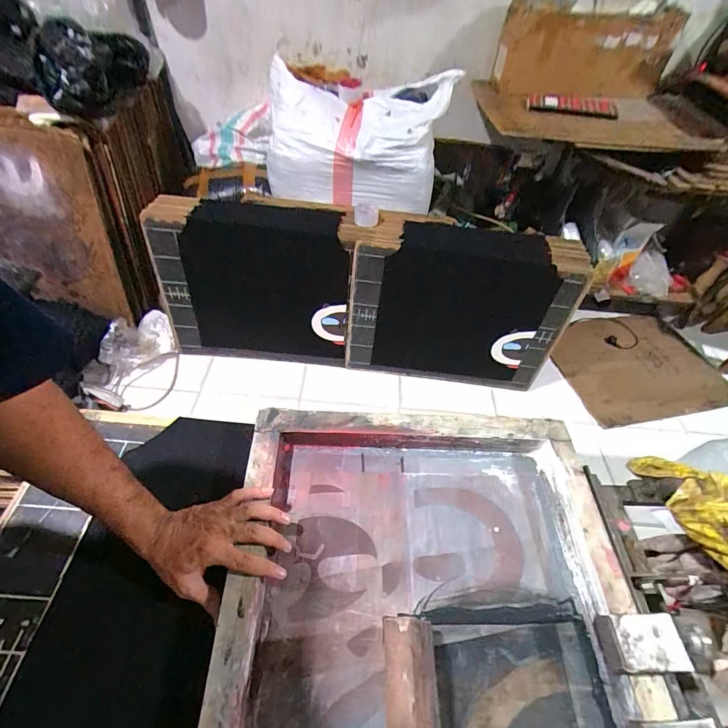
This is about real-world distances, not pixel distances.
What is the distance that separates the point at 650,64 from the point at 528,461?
1.861 meters

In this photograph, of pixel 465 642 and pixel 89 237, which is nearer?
pixel 465 642

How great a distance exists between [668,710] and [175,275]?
1.624 meters

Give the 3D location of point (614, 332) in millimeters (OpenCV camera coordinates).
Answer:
(1328, -165, 2040)

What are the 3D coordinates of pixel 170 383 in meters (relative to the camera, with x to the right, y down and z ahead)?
(-0.811, 0.080, 1.612)

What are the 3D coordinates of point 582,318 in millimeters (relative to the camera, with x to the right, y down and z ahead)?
(1224, -257, 2157)

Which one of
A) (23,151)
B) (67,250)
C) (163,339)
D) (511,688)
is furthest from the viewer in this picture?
(163,339)

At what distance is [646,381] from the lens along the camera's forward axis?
1857 millimetres

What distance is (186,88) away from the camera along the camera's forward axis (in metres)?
1.829

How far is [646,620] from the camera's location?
0.432 m

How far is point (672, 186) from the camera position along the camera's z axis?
1.518m

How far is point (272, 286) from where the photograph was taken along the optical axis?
146.0 centimetres

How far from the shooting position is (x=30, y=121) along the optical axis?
1213 millimetres

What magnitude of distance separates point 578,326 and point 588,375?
14.17 inches

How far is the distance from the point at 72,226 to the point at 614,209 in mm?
2198

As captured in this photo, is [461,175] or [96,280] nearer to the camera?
[96,280]

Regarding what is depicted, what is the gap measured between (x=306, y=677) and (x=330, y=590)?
0.086 meters

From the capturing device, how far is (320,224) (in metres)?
1.337

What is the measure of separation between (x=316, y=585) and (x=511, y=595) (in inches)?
9.62

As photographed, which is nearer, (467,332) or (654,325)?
(467,332)

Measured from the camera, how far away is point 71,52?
1171mm

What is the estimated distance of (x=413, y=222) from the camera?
139.2 cm

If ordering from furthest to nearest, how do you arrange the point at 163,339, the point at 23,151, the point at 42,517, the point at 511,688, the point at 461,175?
the point at 461,175 > the point at 163,339 > the point at 23,151 > the point at 42,517 > the point at 511,688
